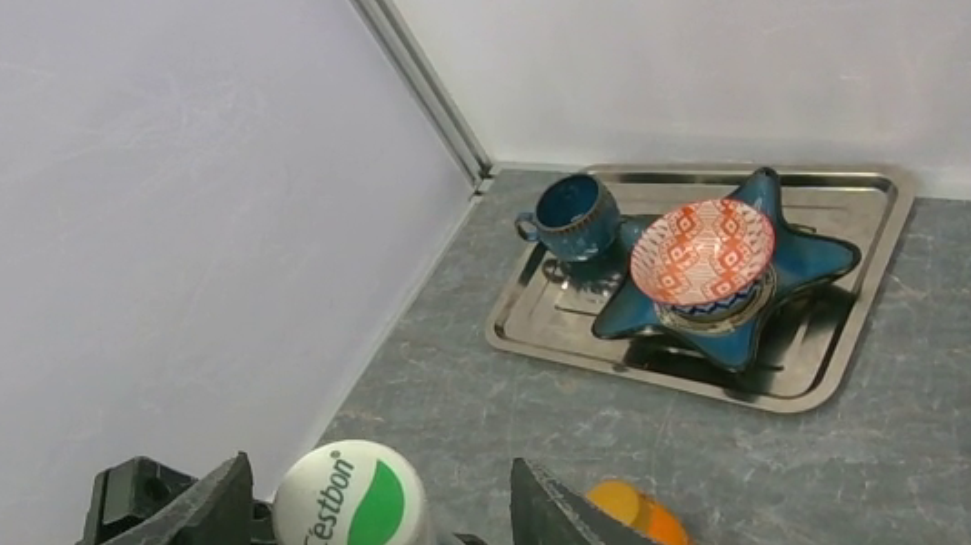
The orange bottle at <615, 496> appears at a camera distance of 48.1 centimetres.
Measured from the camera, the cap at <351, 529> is 14.2 centimetres away.
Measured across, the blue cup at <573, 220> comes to 8.1 centimetres.
